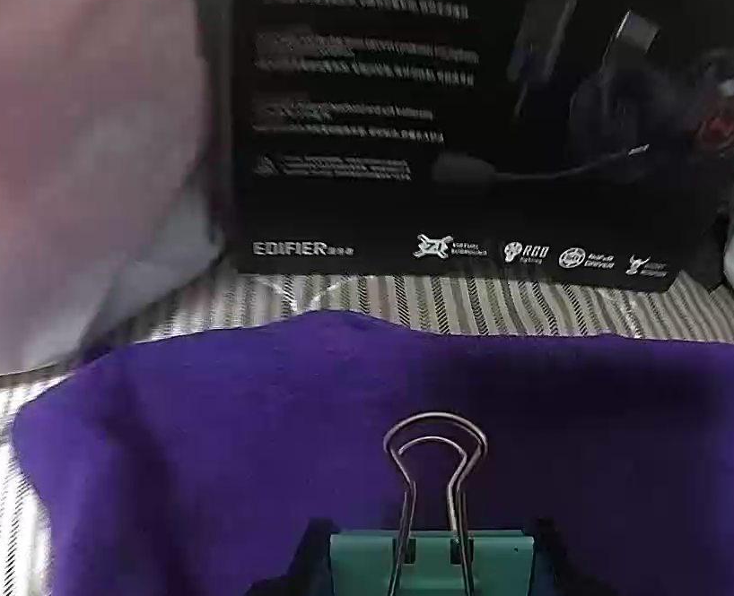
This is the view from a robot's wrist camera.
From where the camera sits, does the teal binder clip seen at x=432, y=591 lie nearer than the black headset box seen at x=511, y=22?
Yes.

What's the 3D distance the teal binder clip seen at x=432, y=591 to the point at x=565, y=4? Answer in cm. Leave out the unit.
17.0

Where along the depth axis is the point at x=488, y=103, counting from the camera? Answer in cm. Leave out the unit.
17.8

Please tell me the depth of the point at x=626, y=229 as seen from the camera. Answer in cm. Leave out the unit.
22.1

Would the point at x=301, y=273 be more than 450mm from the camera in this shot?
No.

